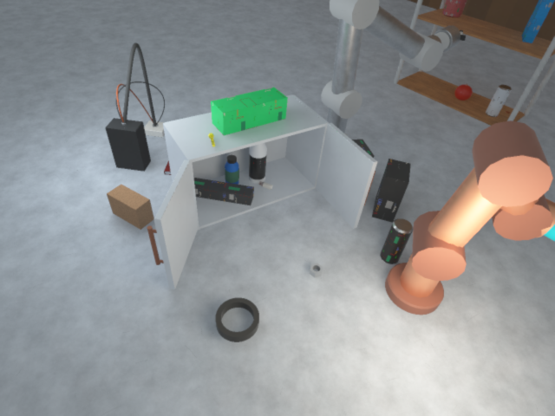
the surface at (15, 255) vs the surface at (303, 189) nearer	The surface at (15, 255).
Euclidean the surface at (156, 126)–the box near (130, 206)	496 millimeters.
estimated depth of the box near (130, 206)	1013 millimeters.
